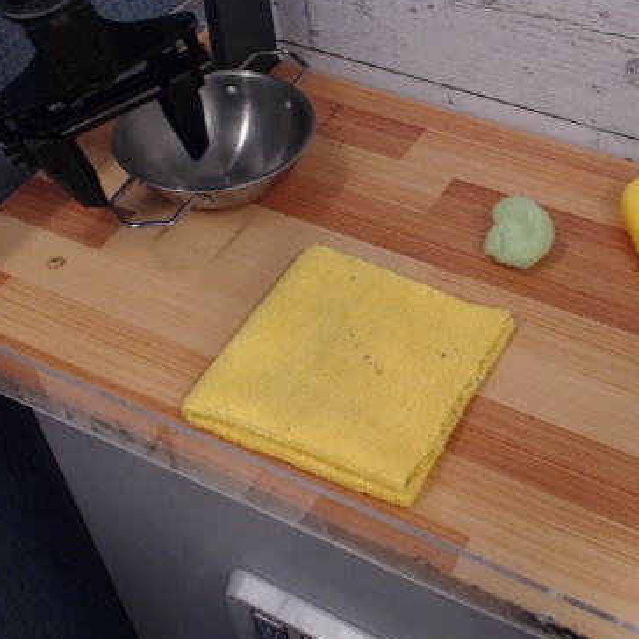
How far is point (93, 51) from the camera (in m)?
0.45
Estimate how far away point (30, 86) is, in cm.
46.1
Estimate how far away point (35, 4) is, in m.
0.42
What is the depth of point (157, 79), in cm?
47.9
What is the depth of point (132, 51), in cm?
46.3
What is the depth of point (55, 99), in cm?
45.5
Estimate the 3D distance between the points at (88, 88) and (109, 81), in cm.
0.9
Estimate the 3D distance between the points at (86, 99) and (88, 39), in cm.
4.2
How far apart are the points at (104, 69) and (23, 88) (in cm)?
3.8
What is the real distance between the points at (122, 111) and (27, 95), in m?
0.04
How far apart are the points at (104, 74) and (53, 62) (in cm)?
2.3
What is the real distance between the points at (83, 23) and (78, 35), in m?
0.006
